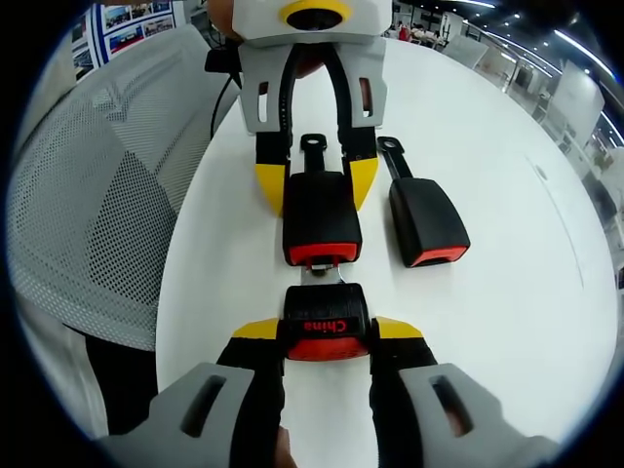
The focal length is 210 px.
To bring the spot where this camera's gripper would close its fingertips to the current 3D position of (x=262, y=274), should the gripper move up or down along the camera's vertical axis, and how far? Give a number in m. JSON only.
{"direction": "up", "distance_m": 0.031}

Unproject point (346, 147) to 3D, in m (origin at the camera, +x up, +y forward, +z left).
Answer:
(0.058, 0.131, -0.019)

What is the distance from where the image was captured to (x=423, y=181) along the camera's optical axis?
0.155m

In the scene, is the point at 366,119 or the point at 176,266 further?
the point at 176,266

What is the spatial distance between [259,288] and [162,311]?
0.091 m

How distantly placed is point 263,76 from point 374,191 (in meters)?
0.137

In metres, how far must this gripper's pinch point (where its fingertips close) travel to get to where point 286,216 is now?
0.078

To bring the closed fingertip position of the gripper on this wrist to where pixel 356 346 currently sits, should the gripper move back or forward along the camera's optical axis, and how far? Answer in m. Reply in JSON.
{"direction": "back", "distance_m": 0.027}

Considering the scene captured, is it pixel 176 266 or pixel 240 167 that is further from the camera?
pixel 240 167

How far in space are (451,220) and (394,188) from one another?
0.176 ft

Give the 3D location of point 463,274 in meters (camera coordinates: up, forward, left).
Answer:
(-0.036, 0.148, -0.129)

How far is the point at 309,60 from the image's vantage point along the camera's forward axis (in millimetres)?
106

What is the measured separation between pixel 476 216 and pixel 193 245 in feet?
0.930

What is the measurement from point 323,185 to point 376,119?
2.43 inches

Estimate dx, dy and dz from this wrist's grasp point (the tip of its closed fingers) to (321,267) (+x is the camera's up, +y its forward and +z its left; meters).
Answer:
(0.038, 0.015, 0.002)

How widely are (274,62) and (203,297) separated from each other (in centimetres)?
16.8

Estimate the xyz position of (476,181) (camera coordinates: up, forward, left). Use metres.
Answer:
(0.064, 0.197, -0.198)

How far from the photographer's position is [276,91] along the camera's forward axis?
0.327ft

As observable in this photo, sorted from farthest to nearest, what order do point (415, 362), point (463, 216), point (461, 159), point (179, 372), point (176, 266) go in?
1. point (461, 159)
2. point (463, 216)
3. point (176, 266)
4. point (179, 372)
5. point (415, 362)

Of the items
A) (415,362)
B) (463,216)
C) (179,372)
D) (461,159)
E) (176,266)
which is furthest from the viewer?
(461,159)

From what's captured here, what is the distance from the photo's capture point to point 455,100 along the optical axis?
30.6 cm

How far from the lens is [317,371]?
11.3 centimetres

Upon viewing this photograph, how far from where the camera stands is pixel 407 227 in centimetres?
14.1

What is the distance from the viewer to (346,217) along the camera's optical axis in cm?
13.4

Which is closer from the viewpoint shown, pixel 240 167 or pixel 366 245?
pixel 366 245

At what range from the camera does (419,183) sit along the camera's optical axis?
0.154 metres

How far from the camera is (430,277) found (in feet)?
0.483
